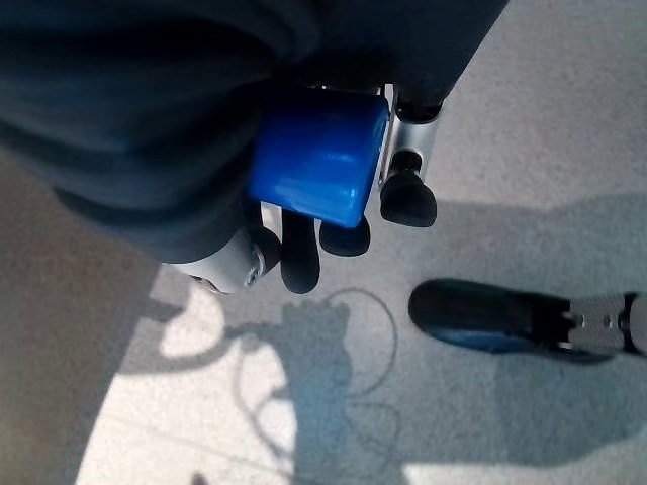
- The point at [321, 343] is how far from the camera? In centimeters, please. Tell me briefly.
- Along the camera's viewing axis, the point at [321, 343] is 40.3 cm out.
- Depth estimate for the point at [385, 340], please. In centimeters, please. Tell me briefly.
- Measured from the camera, the point at [385, 340] is 40.5 cm away.
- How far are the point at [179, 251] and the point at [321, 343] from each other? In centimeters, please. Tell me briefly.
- The distance from the point at [179, 251] to the point at [321, 343] is 34.5 cm.
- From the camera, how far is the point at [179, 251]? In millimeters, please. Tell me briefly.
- The distance between the lens and the point at [179, 251] is 80 mm.
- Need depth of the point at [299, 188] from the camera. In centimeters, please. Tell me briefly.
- The distance between the lens and the point at [299, 188] is 9.1 cm.
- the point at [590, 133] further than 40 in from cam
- No
